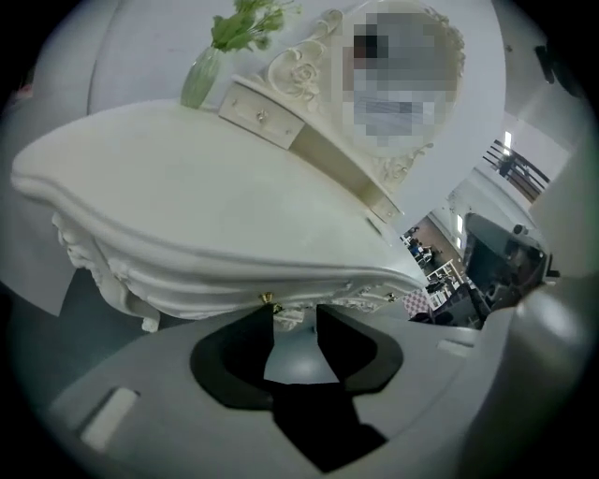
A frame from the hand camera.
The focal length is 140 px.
Tell me if pixel (239, 139) is nearer to the camera than 400 millimetres.
Yes.

how far is it pixel (355, 256) to pixel (180, 156)
No need to be exact. Answer in a sentence.
Measured in 3D, the distance from pixel (355, 256) to pixel (180, 156) is 209 millimetres.

What's the distance from my viewpoint to pixel (334, 228)? No need to be exact. Tell me briefly.
Pixel (334, 228) has a depth from the camera of 179 millimetres.

